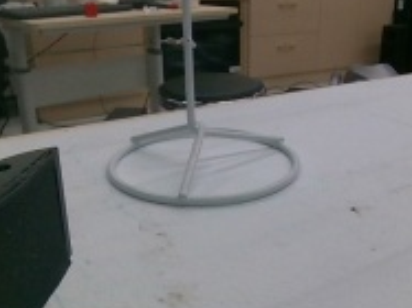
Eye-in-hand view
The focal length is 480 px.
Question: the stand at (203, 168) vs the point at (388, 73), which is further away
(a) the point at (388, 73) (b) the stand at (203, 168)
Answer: (a)

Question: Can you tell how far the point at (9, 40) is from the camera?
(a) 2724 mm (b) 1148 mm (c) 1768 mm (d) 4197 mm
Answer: (c)

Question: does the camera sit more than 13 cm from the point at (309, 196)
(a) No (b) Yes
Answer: (b)

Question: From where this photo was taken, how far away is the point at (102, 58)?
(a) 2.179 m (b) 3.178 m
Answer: (a)

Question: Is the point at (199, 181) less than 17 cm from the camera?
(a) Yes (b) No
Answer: (b)

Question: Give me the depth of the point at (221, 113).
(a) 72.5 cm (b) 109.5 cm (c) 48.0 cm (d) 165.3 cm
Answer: (c)

